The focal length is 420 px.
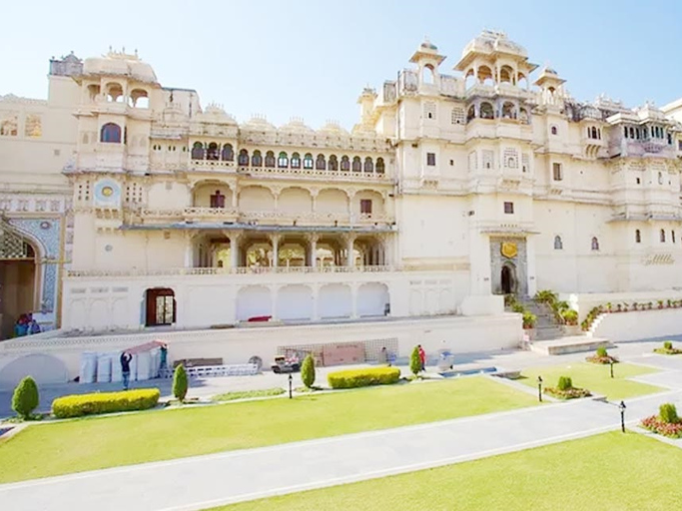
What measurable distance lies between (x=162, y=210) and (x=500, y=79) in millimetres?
29505

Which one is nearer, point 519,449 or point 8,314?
point 519,449

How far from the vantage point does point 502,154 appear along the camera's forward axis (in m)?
33.1

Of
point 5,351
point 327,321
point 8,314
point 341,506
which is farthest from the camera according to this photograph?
point 8,314

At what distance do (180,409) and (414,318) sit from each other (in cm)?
1820

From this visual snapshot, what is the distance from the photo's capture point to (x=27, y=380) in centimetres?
1418

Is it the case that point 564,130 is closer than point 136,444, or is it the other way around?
point 136,444

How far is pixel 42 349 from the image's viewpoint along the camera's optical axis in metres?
20.8

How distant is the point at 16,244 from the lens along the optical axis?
30038 millimetres

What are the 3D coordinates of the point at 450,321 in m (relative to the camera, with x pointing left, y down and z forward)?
(-6.98, 4.21, 26.25)

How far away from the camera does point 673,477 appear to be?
27.2ft

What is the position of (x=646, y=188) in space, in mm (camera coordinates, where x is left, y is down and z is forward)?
(-28474, -6274, 37881)

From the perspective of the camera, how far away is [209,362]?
74.4 ft

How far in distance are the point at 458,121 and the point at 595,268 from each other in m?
18.9

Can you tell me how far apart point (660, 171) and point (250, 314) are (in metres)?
39.2

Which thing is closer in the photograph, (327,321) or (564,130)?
(327,321)

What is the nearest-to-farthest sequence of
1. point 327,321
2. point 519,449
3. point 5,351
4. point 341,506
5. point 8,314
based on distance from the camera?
point 341,506 < point 519,449 < point 5,351 < point 327,321 < point 8,314

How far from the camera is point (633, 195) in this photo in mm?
37927

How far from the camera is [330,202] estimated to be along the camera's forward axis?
34997mm

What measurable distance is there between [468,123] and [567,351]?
19663mm

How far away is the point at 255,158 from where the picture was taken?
3300cm

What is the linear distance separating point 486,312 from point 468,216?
8691 mm

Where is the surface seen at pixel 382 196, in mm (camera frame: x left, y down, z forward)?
(-3599, -5046, 35420)
